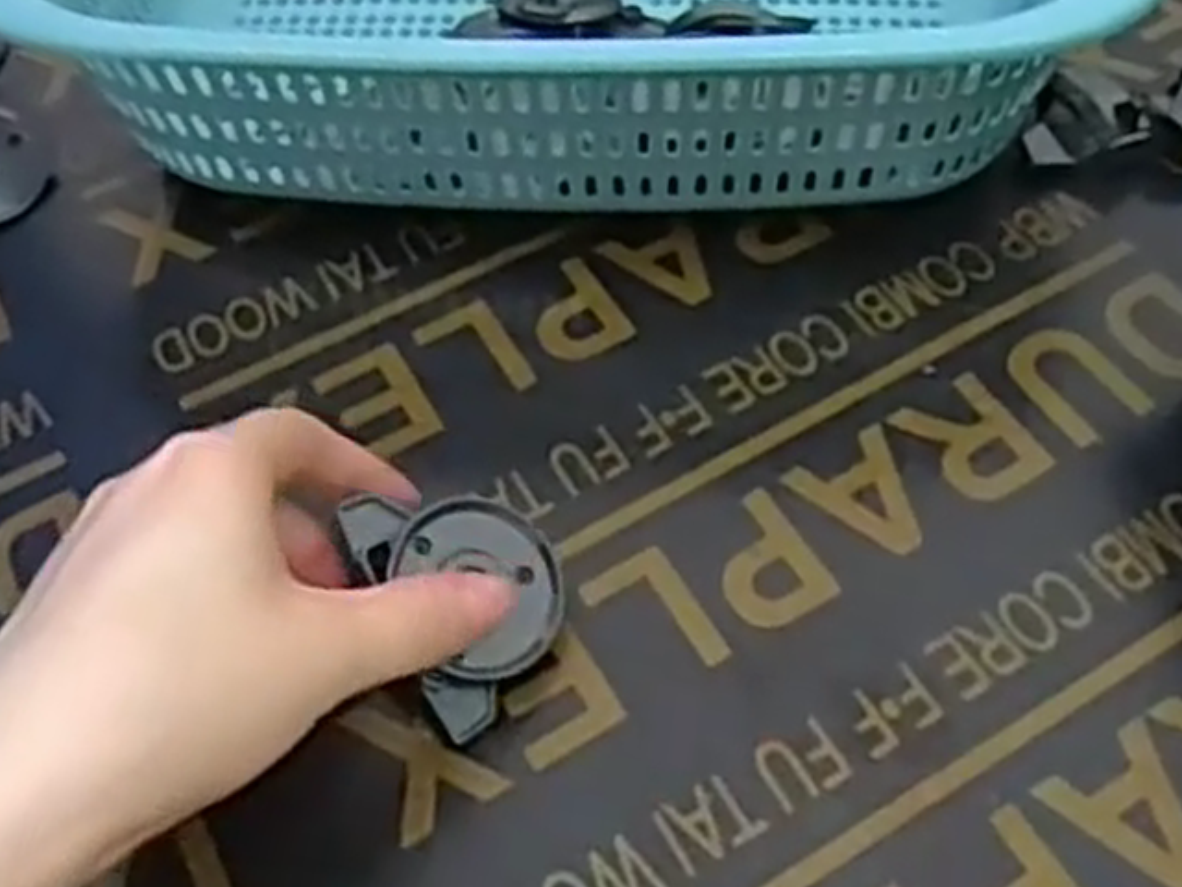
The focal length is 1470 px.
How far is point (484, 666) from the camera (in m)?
0.346
